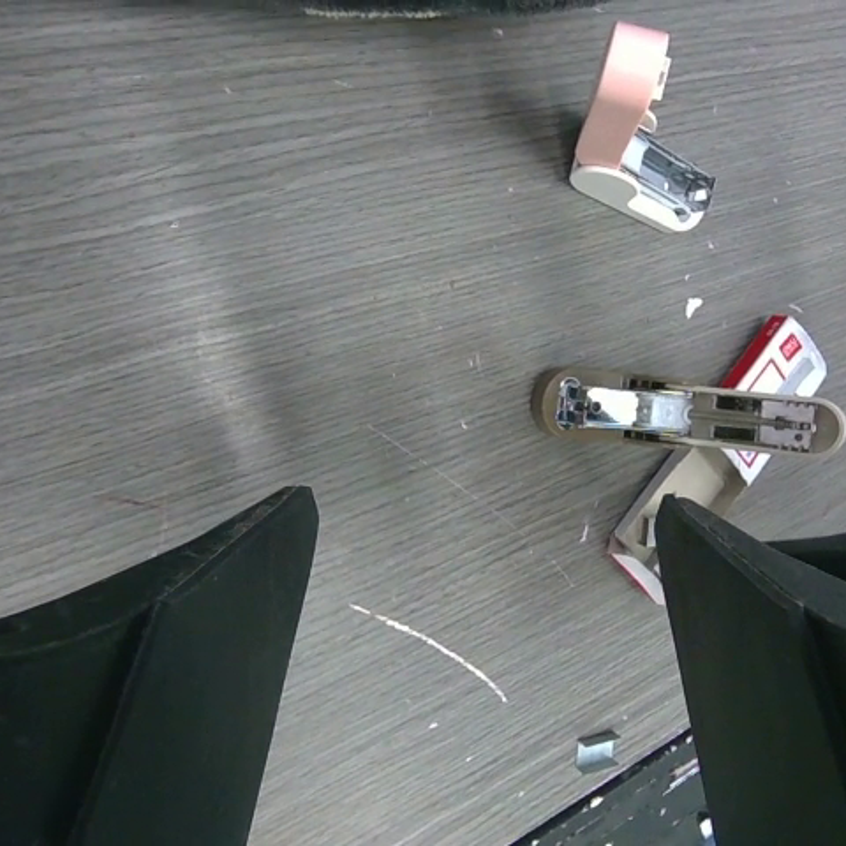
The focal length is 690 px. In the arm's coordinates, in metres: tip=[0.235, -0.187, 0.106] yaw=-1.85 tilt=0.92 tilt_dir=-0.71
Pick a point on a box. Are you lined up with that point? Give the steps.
Box: pixel (781, 362)
Where the gripper would land if lowered vertically: (353, 457)
Error right in the picture ≈ 0.189 m
Error up in the picture ≈ 0.034 m
Picture right, in the arm's axes = (cos(yaw), sin(yaw)) = (cos(-1.85), sin(-1.85)) = (-0.276, -0.961)
Picture up, in the arm's axes = (-sin(yaw), cos(yaw)) = (0.961, -0.276)
Move = error right * picture right + error up * picture up = 0.189 * (-0.276, -0.961) + 0.034 * (0.961, -0.276) = (-0.019, -0.191) m
New position = tip + move = (0.235, -0.187) + (-0.019, -0.191) = (0.216, -0.378) m
Distance to move = sqrt((-0.019)^2 + (-0.191)^2) = 0.192 m
Lined up (within 0.02 m)? 0.192 >= 0.02, so no
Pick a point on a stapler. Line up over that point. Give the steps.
Stapler: pixel (586, 404)
Where the gripper would land if lowered vertically: (353, 457)
Error right in the picture ≈ 0.086 m
Error up in the picture ≈ 0.017 m
Picture right, in the arm's axes = (cos(yaw), sin(yaw)) = (cos(-1.85), sin(-1.85)) = (-0.276, -0.961)
Picture up, in the arm's axes = (-sin(yaw), cos(yaw)) = (0.961, -0.276)
Move = error right * picture right + error up * picture up = 0.086 * (-0.276, -0.961) + 0.017 * (0.961, -0.276) = (-0.007, -0.087) m
New position = tip + move = (0.235, -0.187) + (-0.007, -0.087) = (0.228, -0.274) m
Distance to move = sqrt((-0.007)^2 + (-0.087)^2) = 0.087 m
Lined up already (within 0.02 m)? 0.087 >= 0.02, so no
